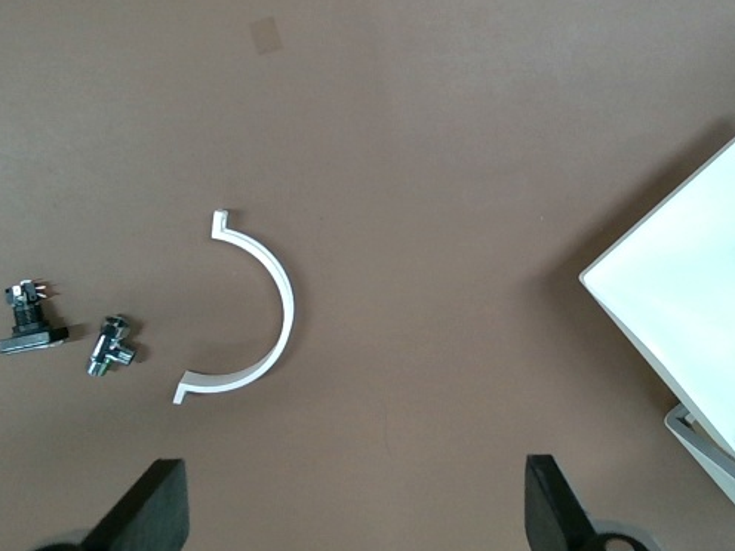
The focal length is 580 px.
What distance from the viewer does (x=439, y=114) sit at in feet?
1.771

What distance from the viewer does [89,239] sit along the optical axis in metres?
0.557

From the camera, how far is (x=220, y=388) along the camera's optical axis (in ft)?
1.900

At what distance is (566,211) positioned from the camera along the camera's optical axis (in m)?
0.563

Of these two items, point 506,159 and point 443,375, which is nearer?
point 506,159

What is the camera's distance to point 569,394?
1.983 feet

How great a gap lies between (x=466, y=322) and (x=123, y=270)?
340 mm

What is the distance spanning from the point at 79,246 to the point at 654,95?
0.575 m

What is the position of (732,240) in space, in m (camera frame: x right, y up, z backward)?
(0.367, 0.035, -0.554)

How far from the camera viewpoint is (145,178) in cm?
54.6

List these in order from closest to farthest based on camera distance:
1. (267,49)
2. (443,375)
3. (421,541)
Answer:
(267,49), (443,375), (421,541)

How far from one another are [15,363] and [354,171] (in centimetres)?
38.3

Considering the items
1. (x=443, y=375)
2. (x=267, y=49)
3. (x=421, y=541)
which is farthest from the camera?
(x=421, y=541)

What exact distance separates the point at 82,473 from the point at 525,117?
572 mm

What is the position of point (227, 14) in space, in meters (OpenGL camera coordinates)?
(-0.127, 0.237, -0.516)

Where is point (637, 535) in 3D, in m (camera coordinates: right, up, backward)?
(0.306, -0.294, -0.642)

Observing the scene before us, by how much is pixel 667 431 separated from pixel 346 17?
54.7 cm

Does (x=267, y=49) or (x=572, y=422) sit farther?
(x=572, y=422)

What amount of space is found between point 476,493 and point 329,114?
42.7 centimetres

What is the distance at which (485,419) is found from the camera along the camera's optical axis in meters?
0.607

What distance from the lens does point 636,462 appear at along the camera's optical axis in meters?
0.624

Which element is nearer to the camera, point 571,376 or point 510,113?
point 510,113

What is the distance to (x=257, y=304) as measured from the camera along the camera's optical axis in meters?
0.574
